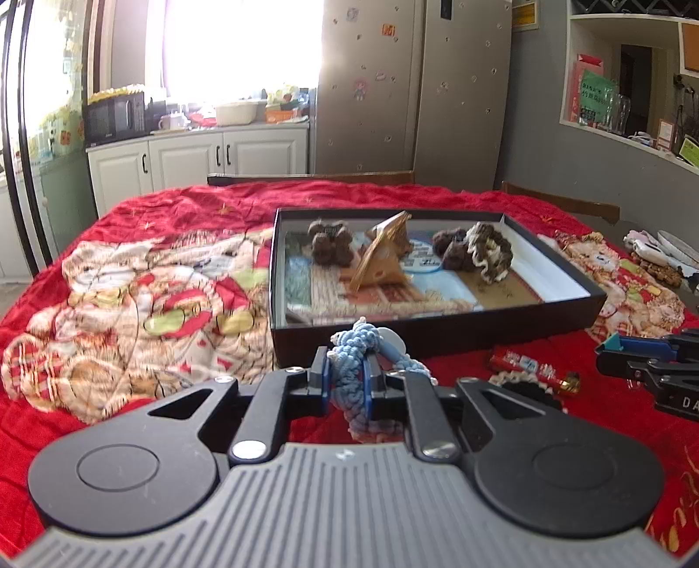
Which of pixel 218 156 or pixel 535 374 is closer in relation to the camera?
pixel 535 374

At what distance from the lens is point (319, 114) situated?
123.7cm

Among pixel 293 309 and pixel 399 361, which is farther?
pixel 293 309

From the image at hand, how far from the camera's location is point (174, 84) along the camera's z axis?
1667 mm

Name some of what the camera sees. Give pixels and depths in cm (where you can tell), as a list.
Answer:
- black box (437, 337): 22.5 cm
- blue braided hair tie (350, 350)

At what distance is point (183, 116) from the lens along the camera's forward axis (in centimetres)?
151.9

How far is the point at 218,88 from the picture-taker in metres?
1.748

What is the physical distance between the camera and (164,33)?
145.6 centimetres

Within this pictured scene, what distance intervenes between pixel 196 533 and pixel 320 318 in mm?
226

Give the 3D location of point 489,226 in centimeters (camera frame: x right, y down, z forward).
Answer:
(16.4, -5.9, 34.5)

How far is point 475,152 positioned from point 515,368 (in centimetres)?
145.9

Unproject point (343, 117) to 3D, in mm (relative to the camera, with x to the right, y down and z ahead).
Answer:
(-14, -675, 1256)

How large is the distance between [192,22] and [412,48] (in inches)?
59.85

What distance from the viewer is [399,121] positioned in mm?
1293

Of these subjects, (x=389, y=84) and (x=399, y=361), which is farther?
(x=389, y=84)

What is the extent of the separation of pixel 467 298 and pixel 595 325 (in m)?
0.157

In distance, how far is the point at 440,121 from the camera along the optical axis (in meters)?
1.311

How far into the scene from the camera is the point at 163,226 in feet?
1.362
